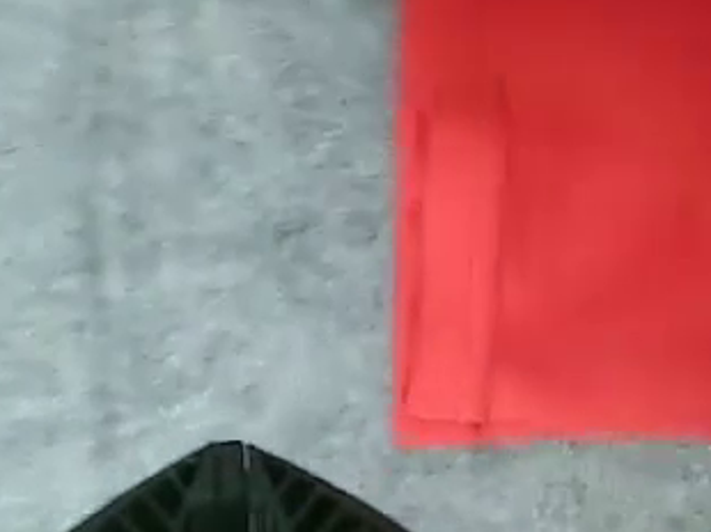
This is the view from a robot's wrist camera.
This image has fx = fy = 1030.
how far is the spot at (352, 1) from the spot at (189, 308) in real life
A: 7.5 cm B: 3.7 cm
A: 7.5 cm
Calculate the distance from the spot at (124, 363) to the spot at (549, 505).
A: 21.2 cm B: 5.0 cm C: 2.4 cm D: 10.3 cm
D: 10.3 cm
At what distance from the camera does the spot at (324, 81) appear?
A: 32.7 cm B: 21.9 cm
B: 21.9 cm
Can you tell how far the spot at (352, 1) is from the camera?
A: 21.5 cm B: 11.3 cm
A: 21.5 cm
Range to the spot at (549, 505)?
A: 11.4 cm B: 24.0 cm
B: 24.0 cm
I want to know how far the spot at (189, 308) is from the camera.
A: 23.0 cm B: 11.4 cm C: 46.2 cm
A: 23.0 cm
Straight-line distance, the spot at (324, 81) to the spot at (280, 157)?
1.8 cm.
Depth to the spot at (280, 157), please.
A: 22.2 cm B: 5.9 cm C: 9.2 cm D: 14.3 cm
A: 22.2 cm
